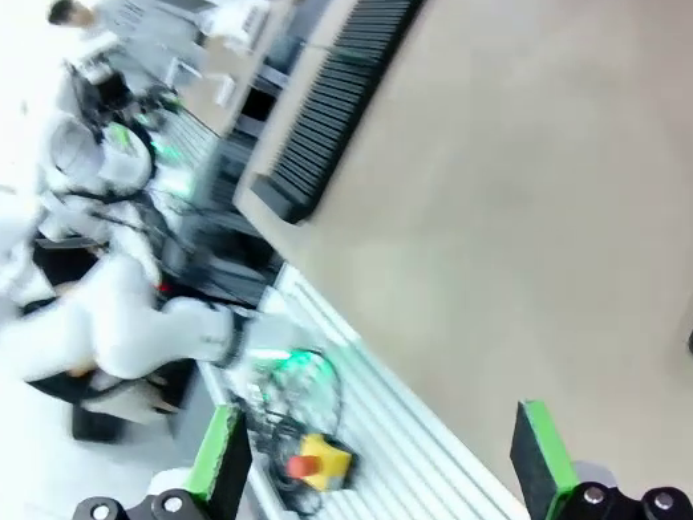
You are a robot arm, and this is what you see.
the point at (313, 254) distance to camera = 0.73 meters.
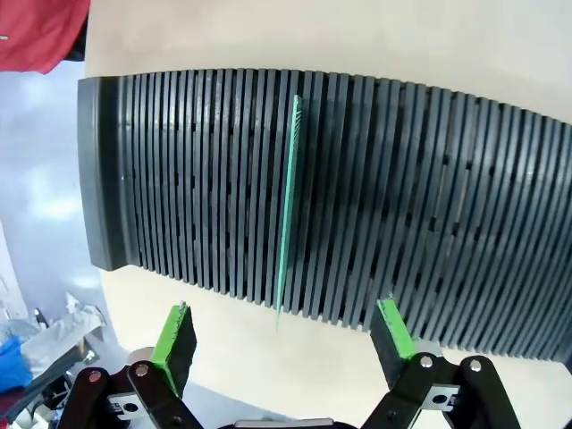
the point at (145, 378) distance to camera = 0.09 meters.
